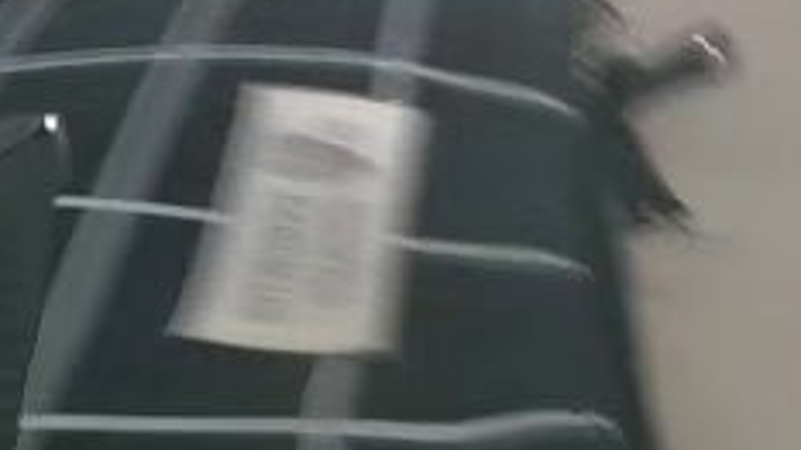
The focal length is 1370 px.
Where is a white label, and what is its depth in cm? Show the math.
Pixel: (300, 262)
Endpoints: (220, 211), (401, 236)
Span in the image = √((401 − 220)² + (236 − 211)²) = 183 px
Real span ≈ 2.7 cm
Depth = focal length × real span ÷ span in the image = 1370 × 2.7 ÷ 183 = 20.2 cm
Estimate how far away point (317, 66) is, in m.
0.232
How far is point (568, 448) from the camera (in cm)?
17.4
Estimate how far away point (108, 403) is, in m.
0.172
